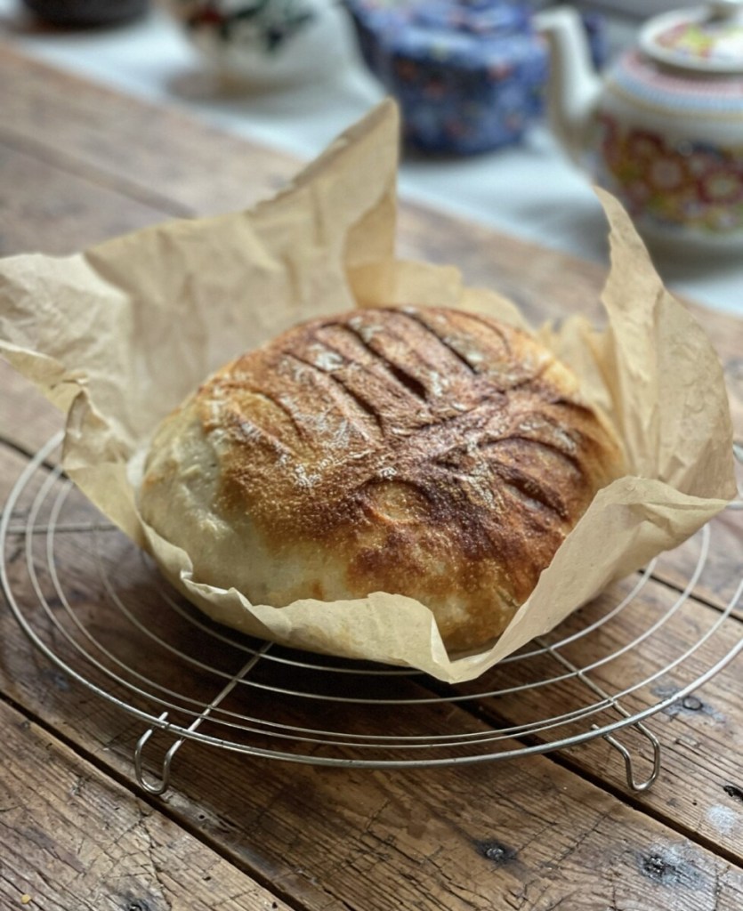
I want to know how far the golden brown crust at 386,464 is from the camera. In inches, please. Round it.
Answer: I'd say 29 inches.
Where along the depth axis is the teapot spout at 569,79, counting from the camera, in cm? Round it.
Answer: About 116 centimeters from the camera.
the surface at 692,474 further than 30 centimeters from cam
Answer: yes
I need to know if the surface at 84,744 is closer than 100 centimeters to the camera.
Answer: yes
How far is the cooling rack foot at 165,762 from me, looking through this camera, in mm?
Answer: That's 687 millimeters.
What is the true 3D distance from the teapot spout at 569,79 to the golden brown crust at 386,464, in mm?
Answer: Straight line: 496 millimeters.
